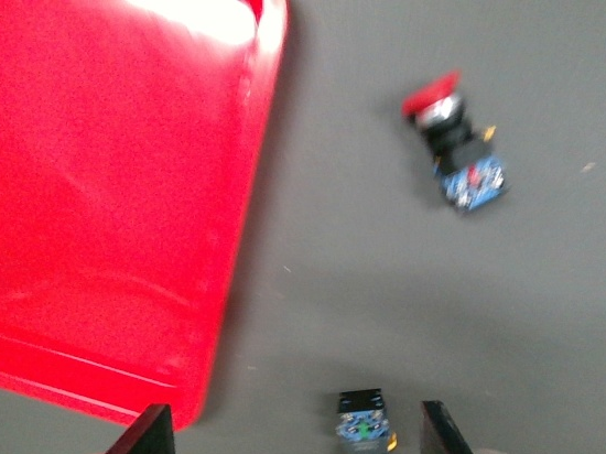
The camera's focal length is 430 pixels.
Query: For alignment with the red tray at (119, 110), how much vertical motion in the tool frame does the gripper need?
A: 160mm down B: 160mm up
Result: B
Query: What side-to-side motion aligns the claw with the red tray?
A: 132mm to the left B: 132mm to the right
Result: A
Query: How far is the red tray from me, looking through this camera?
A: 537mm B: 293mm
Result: B
